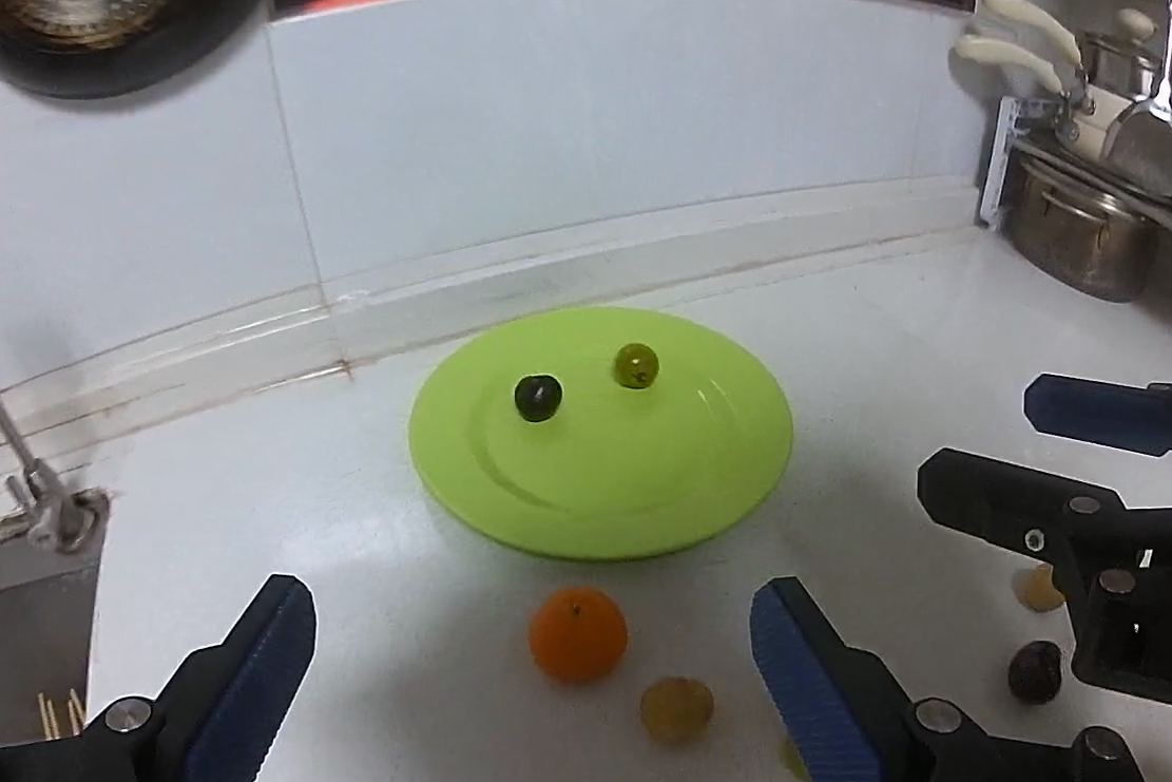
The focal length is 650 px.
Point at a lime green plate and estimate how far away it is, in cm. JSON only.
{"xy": [625, 474], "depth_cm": 34.9}
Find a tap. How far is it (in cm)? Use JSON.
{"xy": [62, 526], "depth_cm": 34.1}
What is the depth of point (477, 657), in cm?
27.2
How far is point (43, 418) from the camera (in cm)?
38.4
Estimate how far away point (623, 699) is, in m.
0.251
